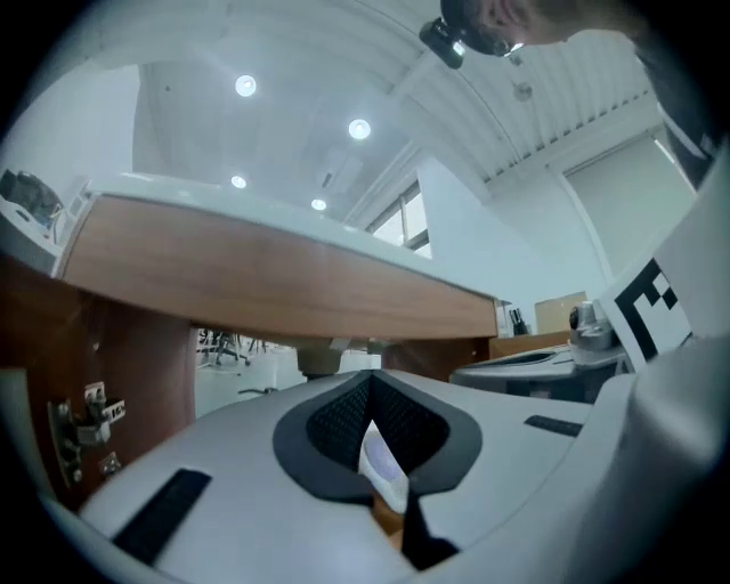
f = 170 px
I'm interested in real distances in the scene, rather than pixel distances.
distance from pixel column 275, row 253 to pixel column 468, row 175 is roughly 269.0 cm
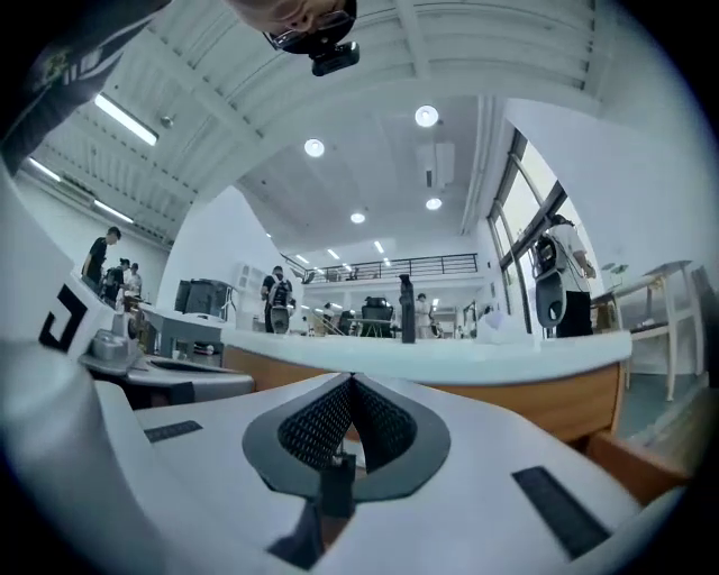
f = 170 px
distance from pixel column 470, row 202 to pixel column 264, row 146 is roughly 564.9 cm
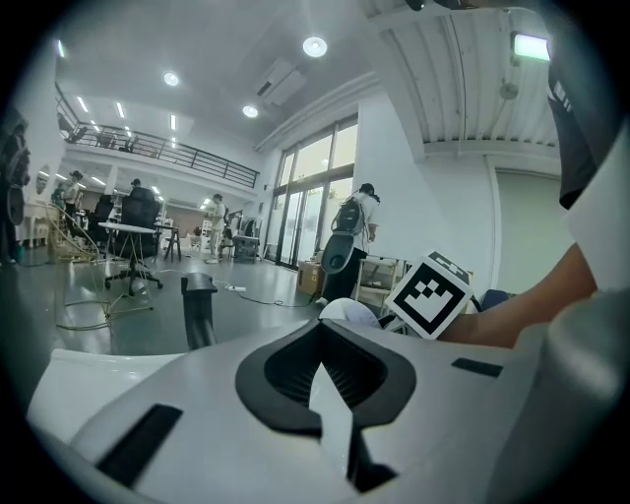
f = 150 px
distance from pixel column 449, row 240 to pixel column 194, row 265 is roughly 448.4 cm
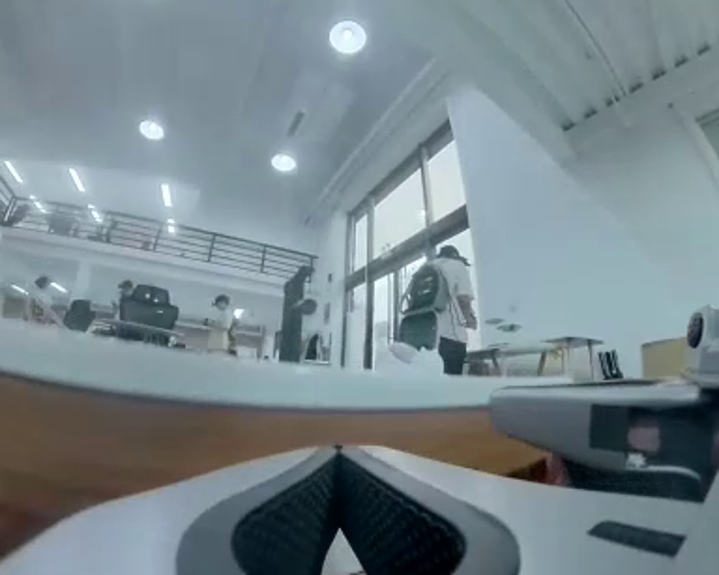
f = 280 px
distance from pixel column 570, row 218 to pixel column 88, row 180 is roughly 835.3 cm
